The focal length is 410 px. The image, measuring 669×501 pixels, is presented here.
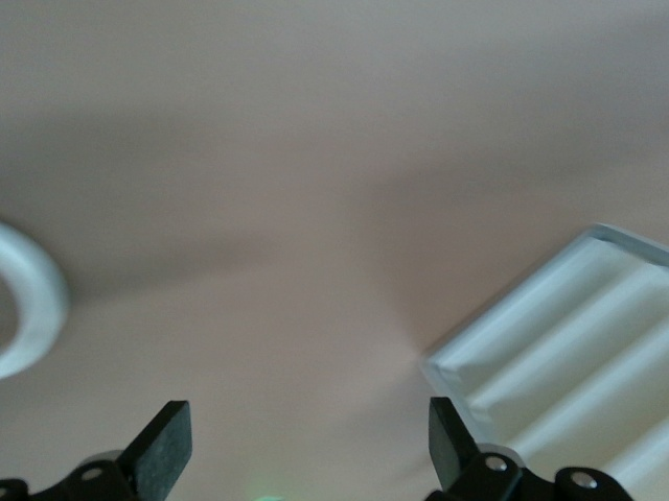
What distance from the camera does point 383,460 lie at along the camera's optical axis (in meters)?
0.604

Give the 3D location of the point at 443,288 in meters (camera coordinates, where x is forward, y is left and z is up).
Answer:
(0.486, -0.127, -0.040)

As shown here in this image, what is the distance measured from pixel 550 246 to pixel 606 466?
9.68 inches

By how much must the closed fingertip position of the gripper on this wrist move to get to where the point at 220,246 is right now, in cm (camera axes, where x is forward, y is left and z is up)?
(22.3, 10.2, 7.0)

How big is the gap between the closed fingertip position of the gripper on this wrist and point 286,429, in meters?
0.396

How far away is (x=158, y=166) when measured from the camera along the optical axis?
0.340 m

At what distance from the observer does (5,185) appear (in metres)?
0.316

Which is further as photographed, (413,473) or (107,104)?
(413,473)

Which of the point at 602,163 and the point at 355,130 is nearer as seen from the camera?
the point at 355,130

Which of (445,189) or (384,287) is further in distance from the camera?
(384,287)

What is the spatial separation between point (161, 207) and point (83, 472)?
0.286 meters

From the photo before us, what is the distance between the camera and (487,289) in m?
0.505

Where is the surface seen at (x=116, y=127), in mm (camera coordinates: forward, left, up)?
(319, 176, 101)

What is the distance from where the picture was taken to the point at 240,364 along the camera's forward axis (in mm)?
455

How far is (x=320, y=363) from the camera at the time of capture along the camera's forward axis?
0.486m

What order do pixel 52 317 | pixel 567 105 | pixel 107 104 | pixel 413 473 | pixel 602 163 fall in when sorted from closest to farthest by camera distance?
pixel 107 104 → pixel 52 317 → pixel 567 105 → pixel 602 163 → pixel 413 473

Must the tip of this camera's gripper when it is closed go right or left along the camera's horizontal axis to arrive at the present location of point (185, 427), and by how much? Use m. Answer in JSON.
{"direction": "left", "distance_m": 0.045}

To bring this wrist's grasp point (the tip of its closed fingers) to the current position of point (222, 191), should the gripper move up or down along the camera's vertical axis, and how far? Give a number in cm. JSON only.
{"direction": "up", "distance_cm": 11.9}

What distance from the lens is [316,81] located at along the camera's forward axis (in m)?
0.345

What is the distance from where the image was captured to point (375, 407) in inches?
21.55

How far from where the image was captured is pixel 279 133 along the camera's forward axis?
1.166ft

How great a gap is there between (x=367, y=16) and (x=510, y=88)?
0.161 m

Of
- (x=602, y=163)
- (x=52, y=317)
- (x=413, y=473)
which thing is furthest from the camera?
(x=413, y=473)

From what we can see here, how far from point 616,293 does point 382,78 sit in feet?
1.121

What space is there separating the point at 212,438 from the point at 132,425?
0.095m

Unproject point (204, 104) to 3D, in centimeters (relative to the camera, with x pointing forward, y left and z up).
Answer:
(32.9, 10.9, 12.3)
